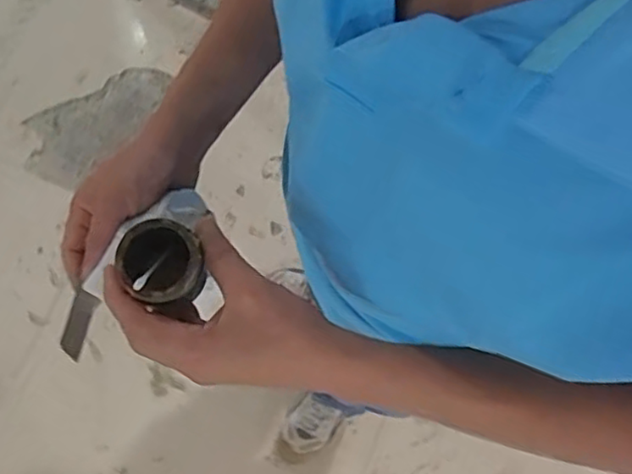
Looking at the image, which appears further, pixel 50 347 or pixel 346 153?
pixel 50 347

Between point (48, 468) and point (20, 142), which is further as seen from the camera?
point (20, 142)

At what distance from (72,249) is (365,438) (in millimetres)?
1056

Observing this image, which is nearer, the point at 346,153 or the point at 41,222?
the point at 346,153

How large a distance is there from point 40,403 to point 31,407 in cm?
1.9

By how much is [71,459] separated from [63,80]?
0.885m

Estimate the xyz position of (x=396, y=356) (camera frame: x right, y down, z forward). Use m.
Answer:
(0.051, 0.075, 0.413)

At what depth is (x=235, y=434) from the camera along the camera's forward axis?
1.421 meters

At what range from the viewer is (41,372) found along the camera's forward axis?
1.411 meters

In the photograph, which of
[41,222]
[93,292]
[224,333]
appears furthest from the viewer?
[41,222]

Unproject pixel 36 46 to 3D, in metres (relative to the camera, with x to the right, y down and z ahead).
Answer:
(-0.700, -0.477, 1.573)

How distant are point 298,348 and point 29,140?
136.3cm

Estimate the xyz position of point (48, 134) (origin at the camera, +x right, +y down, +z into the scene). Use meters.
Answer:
(-0.658, -0.253, 1.557)

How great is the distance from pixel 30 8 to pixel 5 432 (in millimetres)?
1031

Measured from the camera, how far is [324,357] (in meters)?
0.407

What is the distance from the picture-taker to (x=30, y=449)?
136.3 centimetres

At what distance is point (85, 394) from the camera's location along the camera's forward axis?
1414 mm

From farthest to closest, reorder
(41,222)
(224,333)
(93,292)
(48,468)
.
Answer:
(41,222), (48,468), (93,292), (224,333)

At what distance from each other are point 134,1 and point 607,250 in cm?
163.4

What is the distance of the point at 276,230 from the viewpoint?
1531mm

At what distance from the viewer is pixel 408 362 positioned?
1.348ft

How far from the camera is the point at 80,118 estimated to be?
1.572m

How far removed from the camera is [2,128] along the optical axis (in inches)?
60.33
